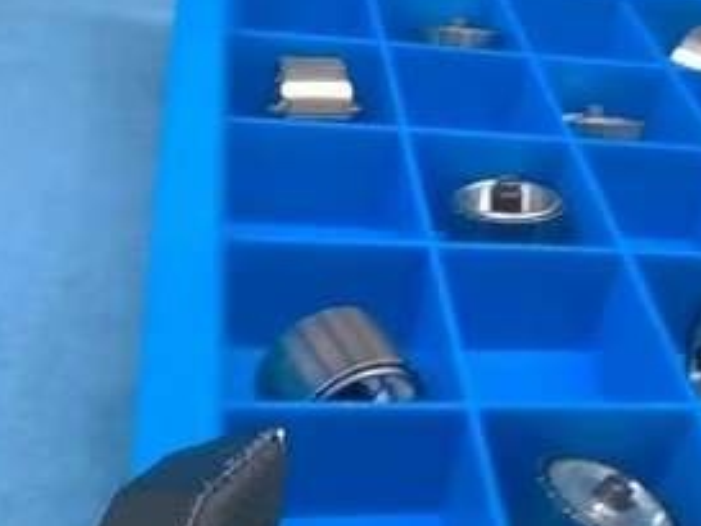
- Depth check: which is nearer the camera, the surface at (x=679, y=486) or the surface at (x=3, y=257)?
- the surface at (x=679, y=486)
- What's the as-the-crow-flies distance from the surface at (x=224, y=463) to the surface at (x=96, y=368)?
- 17.2 centimeters
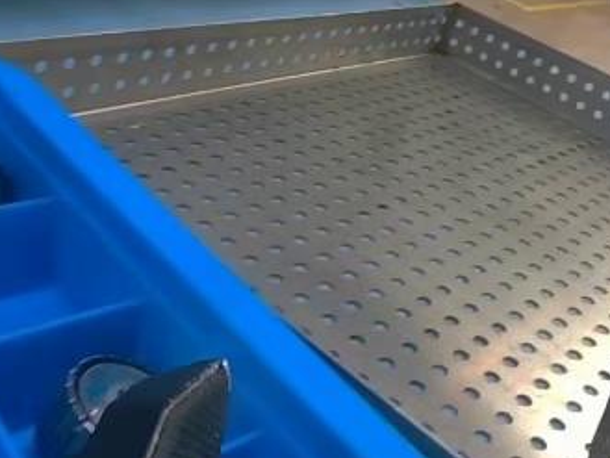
- Depth check: which is nearer the camera, the steel tray at (x=451, y=212) or the surface at (x=38, y=381)?
- the surface at (x=38, y=381)
- What's the as-the-crow-flies distance from the steel tray at (x=451, y=212) to the surface at (x=538, y=397)?
- 13.4 centimeters
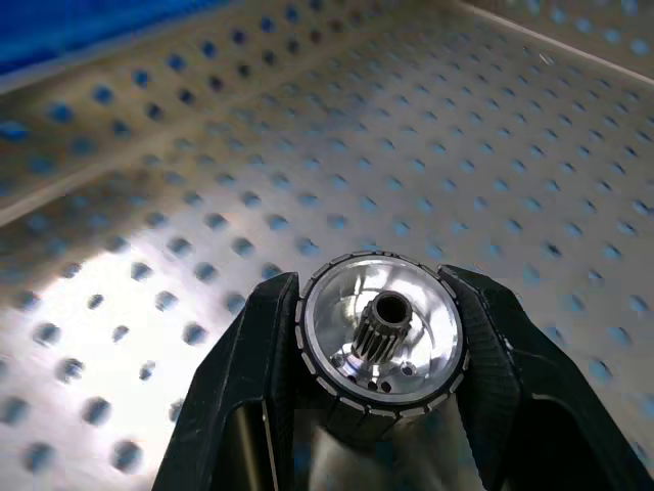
- Depth check: which is nearer the camera, the surface at (x=79, y=376) or the metal roller at (x=380, y=344)?
- the metal roller at (x=380, y=344)
- What's the as-the-crow-flies distance from the surface at (x=420, y=375) to the metal roller at (x=380, y=344)?
- 1.1 centimeters
